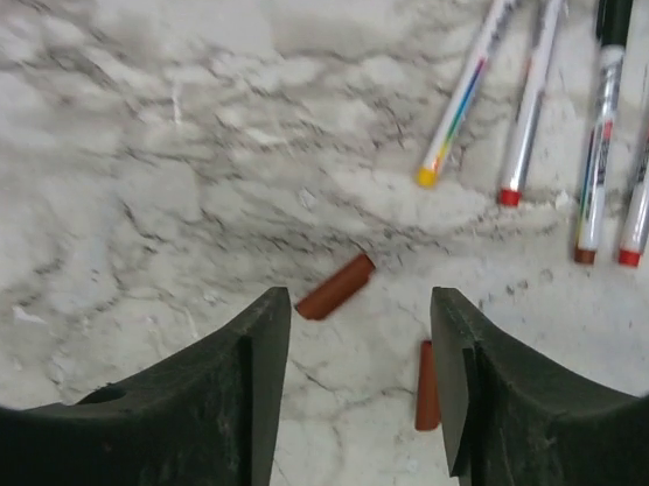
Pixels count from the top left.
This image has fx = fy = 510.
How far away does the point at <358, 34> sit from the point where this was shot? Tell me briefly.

24.0 cm or so.

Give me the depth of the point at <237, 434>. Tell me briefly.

Estimated at 9.5 cm.

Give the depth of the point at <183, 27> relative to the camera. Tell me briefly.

It's roughly 25.5 cm from the lens.

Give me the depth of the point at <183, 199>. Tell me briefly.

The depth is 26.0 cm.

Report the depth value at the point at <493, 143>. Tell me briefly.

Somewhere near 23.3 cm.

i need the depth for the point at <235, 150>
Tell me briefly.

25.4 cm.

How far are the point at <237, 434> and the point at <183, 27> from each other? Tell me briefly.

They're about 21.9 cm apart.

